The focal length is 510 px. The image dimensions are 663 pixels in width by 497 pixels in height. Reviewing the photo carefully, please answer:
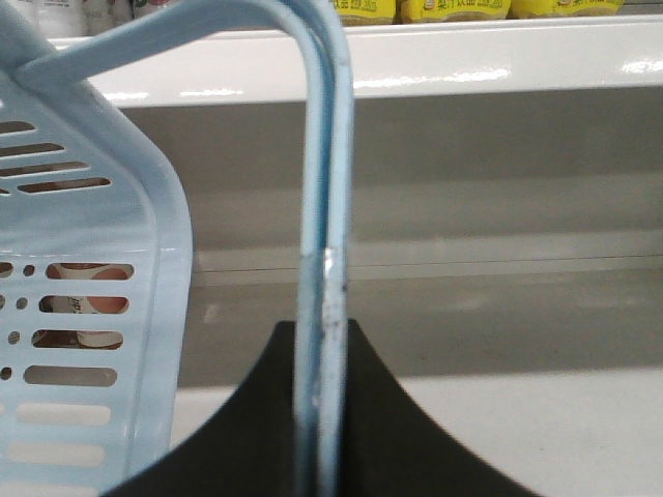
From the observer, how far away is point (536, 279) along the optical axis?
23.41 inches

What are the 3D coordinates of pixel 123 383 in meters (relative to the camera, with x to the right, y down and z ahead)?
(-0.087, 0.070, 0.229)

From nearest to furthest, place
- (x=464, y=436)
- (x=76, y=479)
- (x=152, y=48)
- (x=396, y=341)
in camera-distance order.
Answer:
(x=152, y=48), (x=76, y=479), (x=464, y=436), (x=396, y=341)

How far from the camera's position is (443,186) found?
1.787 feet

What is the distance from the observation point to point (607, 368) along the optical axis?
473 mm

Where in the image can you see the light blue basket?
[84,312]

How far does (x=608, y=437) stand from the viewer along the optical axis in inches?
15.74

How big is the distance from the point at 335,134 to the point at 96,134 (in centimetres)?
13.8

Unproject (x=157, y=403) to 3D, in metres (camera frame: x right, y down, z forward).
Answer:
(-0.072, 0.079, 0.229)

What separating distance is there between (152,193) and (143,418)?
0.333 ft

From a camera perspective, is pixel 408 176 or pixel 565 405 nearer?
pixel 565 405

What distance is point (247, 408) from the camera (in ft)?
0.249

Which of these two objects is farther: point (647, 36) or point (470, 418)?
point (470, 418)

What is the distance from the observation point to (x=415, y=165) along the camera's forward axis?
20.90 inches

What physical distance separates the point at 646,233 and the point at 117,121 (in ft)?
1.959

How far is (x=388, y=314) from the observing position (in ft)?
1.840

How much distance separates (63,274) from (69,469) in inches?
3.49

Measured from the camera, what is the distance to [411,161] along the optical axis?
0.529 metres
